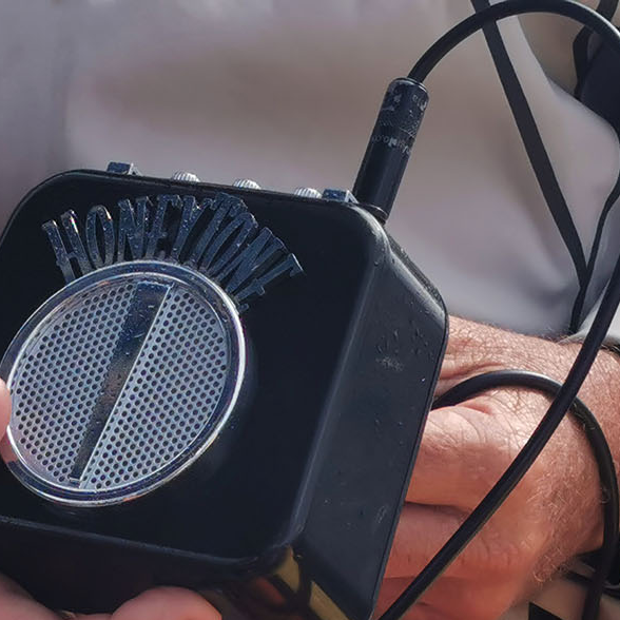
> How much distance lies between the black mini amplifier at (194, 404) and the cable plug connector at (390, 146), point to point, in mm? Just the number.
107
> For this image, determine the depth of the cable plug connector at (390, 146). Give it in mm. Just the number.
622
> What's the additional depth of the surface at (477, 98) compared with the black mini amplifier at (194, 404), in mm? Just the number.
171
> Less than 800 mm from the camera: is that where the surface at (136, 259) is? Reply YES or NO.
YES
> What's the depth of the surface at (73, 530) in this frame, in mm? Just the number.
554
